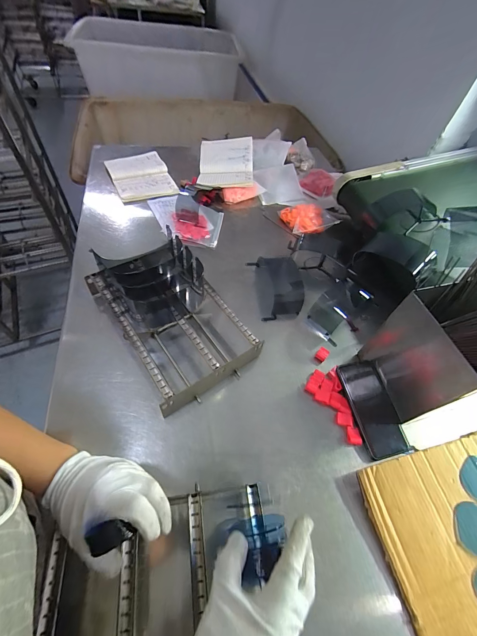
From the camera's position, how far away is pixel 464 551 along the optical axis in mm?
395

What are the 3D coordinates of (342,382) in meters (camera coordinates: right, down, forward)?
(0.194, 0.120, 0.519)

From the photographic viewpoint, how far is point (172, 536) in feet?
2.34

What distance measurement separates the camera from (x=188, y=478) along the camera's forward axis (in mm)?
411

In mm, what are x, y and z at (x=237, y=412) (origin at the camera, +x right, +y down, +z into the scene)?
(-1, 165, 487)

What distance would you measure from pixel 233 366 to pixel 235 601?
304 mm

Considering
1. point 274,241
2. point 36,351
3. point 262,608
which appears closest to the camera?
point 262,608

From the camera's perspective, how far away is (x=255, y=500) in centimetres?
36.0

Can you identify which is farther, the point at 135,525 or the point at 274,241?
the point at 274,241

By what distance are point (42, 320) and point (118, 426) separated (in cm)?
132.4

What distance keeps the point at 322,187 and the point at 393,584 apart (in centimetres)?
94.9

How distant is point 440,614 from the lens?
355 mm

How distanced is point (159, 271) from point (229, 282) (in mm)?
161

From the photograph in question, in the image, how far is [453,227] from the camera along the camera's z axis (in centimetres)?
66.3

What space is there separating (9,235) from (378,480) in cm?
177.6

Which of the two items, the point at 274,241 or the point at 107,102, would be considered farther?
the point at 107,102

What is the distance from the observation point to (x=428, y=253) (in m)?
0.58

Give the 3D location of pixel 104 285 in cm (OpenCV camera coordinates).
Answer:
(-25.8, -6.2, 53.6)

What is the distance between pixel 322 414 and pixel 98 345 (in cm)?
43.2

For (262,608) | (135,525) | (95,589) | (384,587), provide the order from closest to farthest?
(262,608), (135,525), (384,587), (95,589)

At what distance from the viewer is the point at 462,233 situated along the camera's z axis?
2.202 ft

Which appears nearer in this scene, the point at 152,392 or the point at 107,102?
the point at 152,392

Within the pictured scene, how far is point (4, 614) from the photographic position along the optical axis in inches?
6.77
